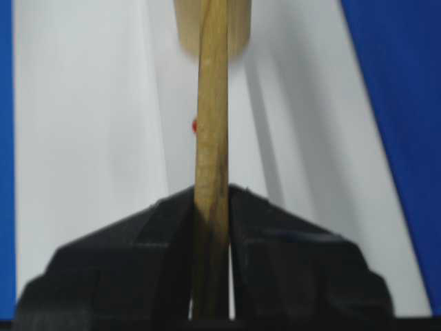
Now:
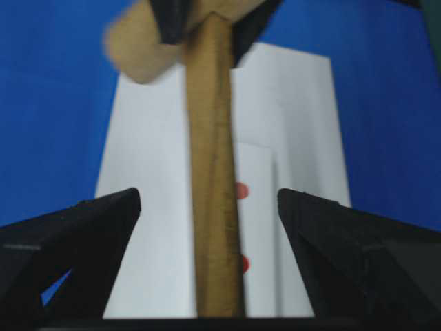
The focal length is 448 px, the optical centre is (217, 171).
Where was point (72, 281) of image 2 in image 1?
on the gripper
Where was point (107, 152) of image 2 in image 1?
[15, 43]
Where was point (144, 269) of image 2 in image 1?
[89, 171]
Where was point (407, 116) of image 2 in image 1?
out of view
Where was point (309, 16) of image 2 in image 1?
out of view
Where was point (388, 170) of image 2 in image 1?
out of view
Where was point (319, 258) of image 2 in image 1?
on the gripper
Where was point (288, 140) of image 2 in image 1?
out of view
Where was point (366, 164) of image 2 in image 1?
out of view
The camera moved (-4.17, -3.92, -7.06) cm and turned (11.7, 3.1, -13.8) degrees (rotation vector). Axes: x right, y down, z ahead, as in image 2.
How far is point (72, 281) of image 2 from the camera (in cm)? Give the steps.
In image 1: it moves with the camera, so can't triangulate
Depth by eye ≈ 11.5 cm
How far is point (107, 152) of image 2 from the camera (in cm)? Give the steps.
In image 1: (15, 43)
Lens distortion: small
With the camera's turn undone = (15, 43) rotated by (-11.7, -3.1, 13.8) degrees = (21, 89)
Shift in x = 21 − 107 = -86 px
Pixels from centre = 21 − 217 = -196 px
Depth = (focal length × move right − pixels from centre × move ahead) ÷ shift = (448 × (-4.17) − (-196) × (-7.06)) ÷ (-86) = (-1868.16 − 1383.76) ÷ (-86) = -3251.92 ÷ (-86) = 37.8 cm
